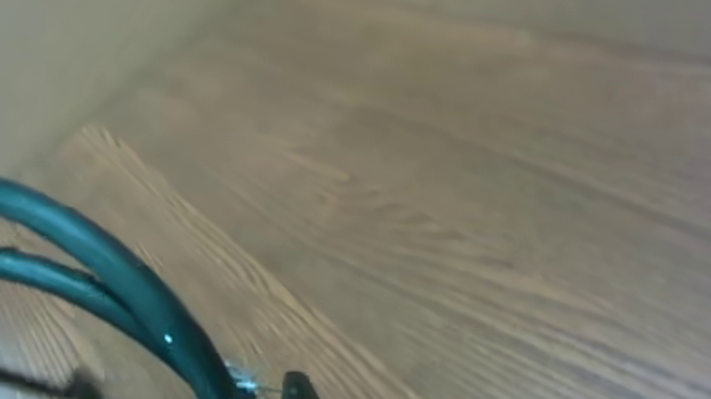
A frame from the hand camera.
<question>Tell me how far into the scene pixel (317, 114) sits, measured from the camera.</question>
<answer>66.8 centimetres.</answer>
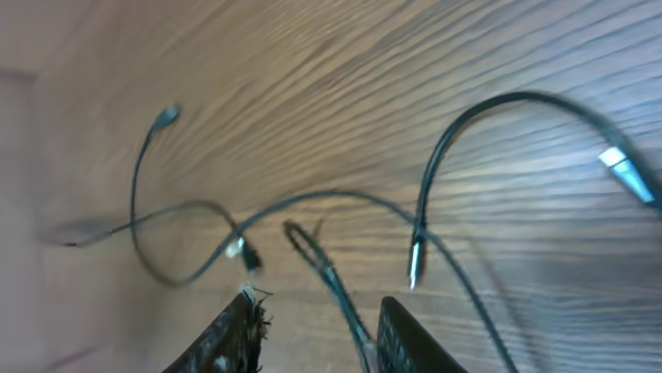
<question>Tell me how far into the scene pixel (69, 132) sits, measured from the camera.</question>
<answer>65.8 centimetres.</answer>
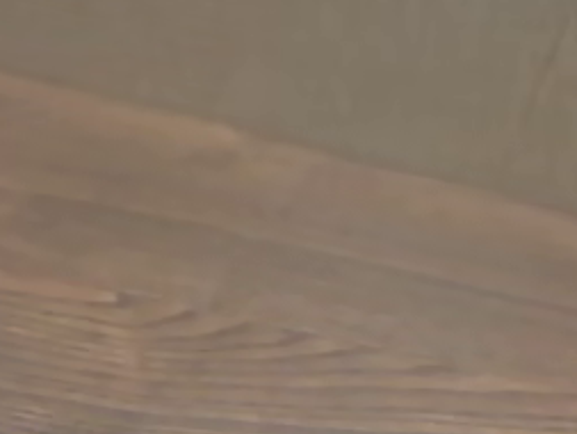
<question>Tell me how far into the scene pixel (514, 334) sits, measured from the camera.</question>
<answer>44.1 centimetres.</answer>
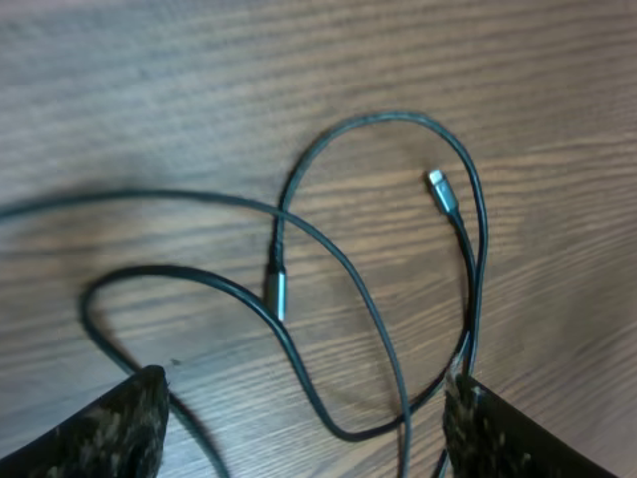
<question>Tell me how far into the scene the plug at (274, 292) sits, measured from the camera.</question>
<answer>22.6 centimetres.</answer>
